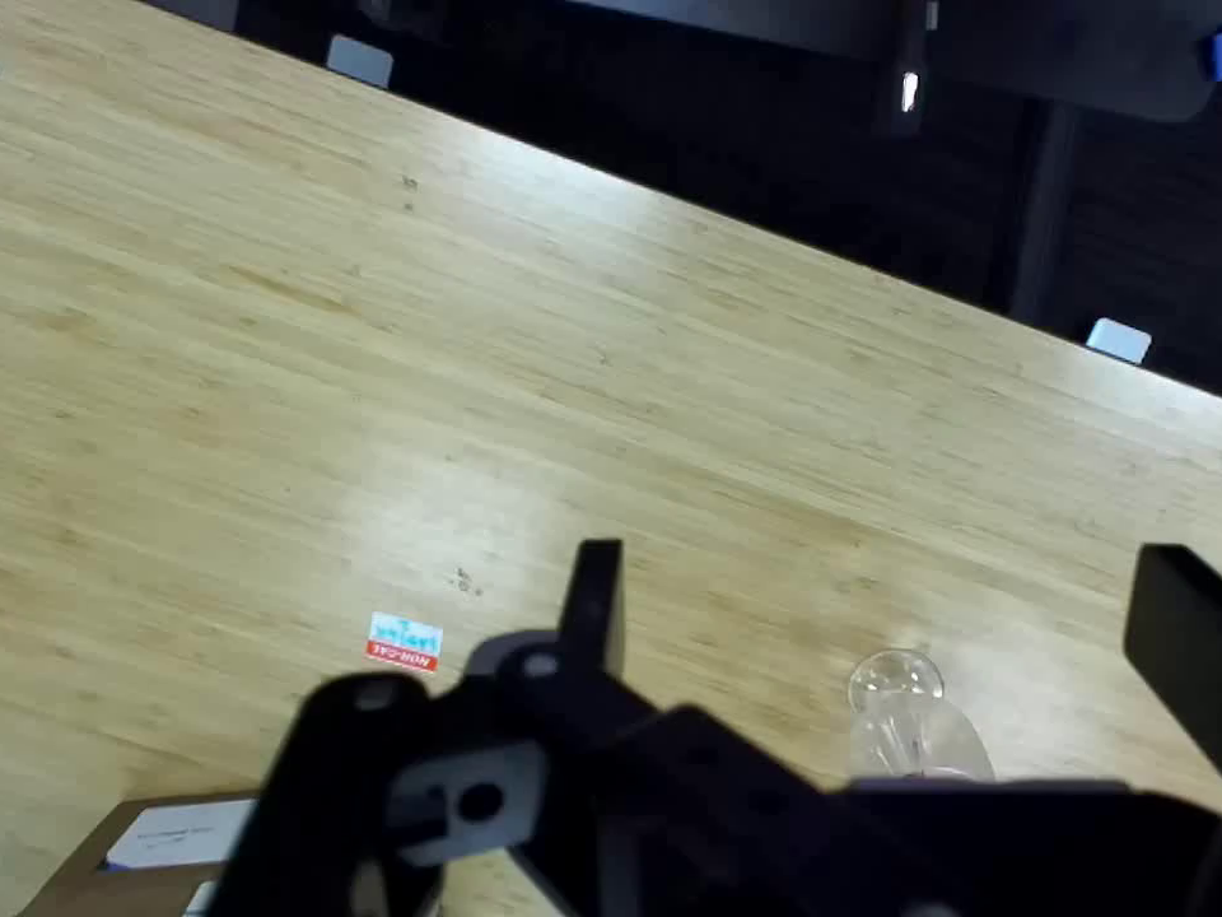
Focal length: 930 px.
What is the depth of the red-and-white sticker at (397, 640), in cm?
65.9
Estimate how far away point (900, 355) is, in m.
0.580
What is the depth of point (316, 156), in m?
0.552
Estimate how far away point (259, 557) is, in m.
0.646
